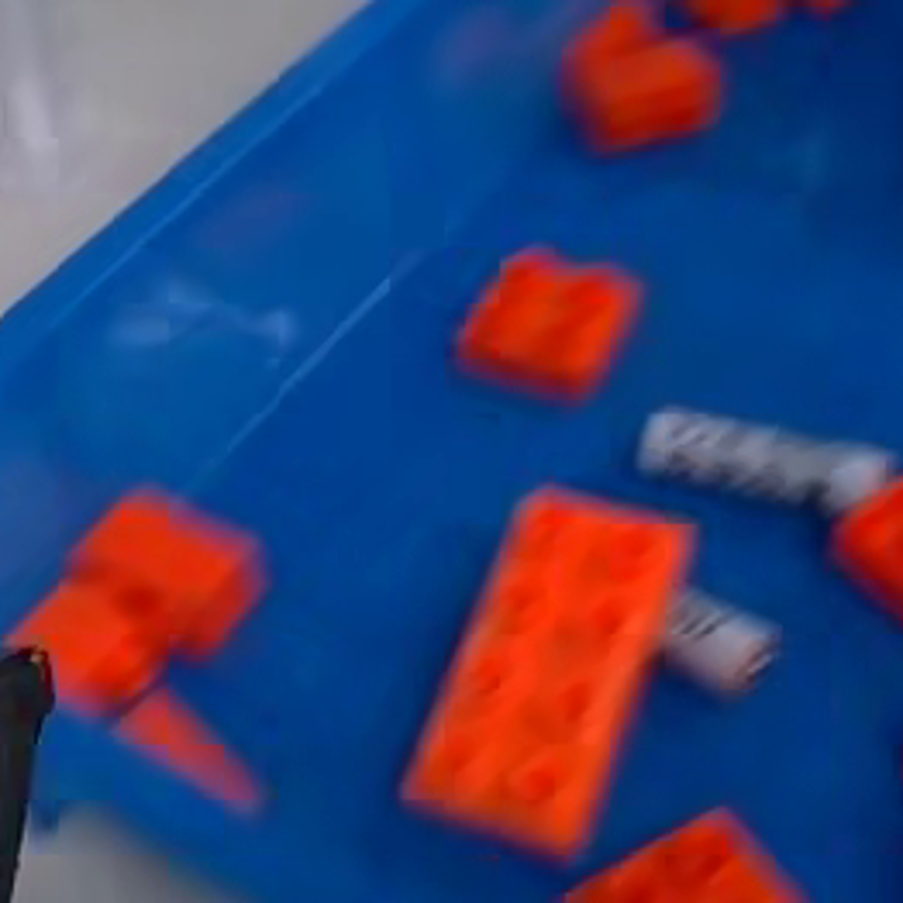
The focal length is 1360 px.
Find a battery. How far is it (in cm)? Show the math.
Pixel: (715, 646)
Edge pixels: (668, 624), (765, 668)
Size in the image = sqrt((765 - 668)^2 + (668 - 624)^2) = 107 px
True size ≈ 1.8 cm
Depth = focal length * true size / size in the image = 1360 * 1.8 / 107 = 22.9 cm
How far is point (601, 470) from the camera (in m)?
0.269
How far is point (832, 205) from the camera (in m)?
0.315
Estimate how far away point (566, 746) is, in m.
0.216
